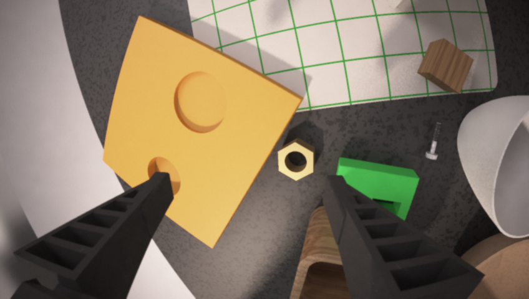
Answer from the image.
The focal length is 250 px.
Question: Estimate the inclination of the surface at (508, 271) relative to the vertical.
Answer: Roughly 52 deg

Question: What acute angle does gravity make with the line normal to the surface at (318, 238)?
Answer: Roughly 90 deg

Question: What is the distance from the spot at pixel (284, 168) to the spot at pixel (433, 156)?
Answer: Roughly 4.5 inches

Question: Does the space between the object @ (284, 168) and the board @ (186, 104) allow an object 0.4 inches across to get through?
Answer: No

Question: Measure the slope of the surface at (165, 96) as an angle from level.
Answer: Roughly 0 deg

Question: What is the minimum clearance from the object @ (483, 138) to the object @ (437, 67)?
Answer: Roughly 0.7 inches

